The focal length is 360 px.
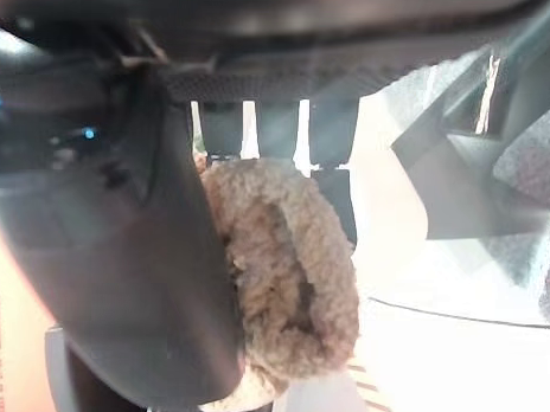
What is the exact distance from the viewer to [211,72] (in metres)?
0.065

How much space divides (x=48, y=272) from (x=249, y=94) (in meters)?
0.052

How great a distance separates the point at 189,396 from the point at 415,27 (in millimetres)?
90

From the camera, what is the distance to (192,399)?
0.088 meters

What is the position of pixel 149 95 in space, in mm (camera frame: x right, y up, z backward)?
(-21, 19, -59)

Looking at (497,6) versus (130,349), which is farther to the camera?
(130,349)

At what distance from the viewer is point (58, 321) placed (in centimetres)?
6.7

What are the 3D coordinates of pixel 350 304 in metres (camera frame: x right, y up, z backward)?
(0.017, -0.022, -0.083)

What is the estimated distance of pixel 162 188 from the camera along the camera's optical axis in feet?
0.198

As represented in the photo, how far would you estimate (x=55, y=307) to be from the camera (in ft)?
0.208

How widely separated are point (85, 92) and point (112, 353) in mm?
53

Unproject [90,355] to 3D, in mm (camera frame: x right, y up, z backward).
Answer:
(-39, -32, -73)

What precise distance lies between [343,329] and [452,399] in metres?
0.835

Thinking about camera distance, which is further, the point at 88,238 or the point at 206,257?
the point at 206,257

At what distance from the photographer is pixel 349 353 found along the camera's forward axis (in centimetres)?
8.5

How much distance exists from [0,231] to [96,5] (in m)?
0.038

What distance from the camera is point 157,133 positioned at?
0.059m

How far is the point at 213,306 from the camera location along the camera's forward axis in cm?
7.9

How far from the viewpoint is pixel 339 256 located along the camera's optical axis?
0.269 feet

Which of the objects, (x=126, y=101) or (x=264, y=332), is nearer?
(x=126, y=101)
